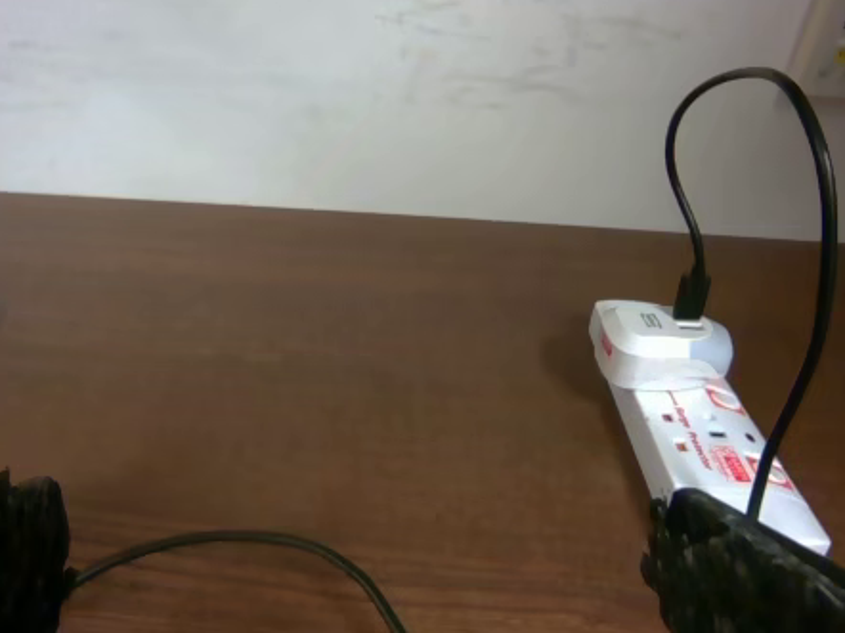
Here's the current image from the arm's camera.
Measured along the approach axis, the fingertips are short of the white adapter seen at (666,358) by 22.5cm.
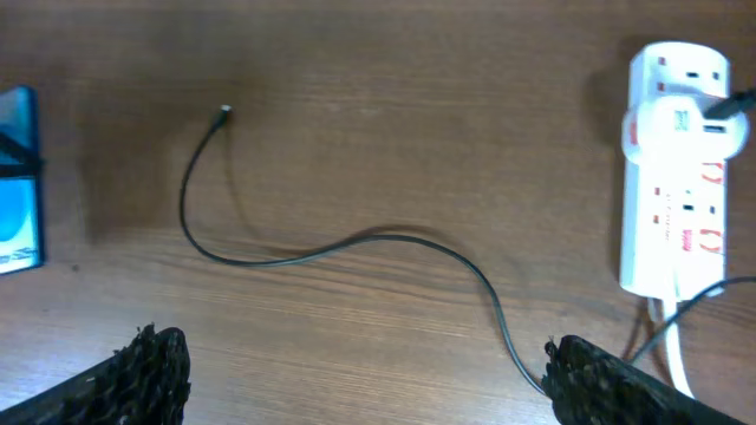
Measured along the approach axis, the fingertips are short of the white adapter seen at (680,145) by 19.8cm.
